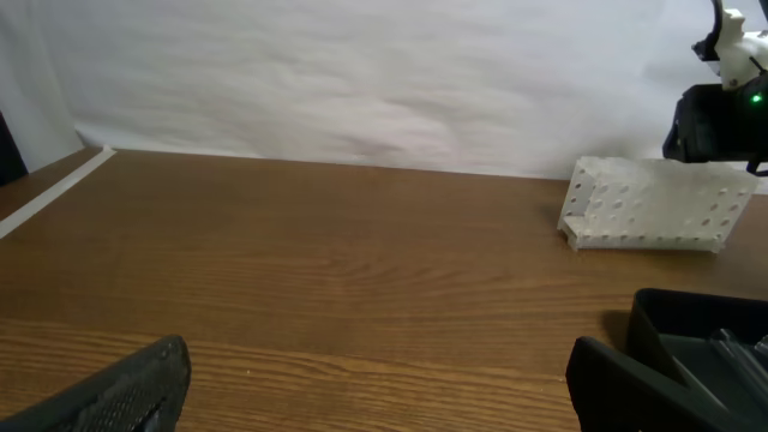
Q1. Tell me the sideways distance I'd have to cover to line up with the white perforated rack at pixel (652, 203).
Options: left: 281 mm | right: 281 mm
A1. right: 281 mm

Q2. Depth of the white perforated rack at pixel (652, 203) from the viewer?
Options: 112 mm | 421 mm | 217 mm | 58 mm
A2. 421 mm

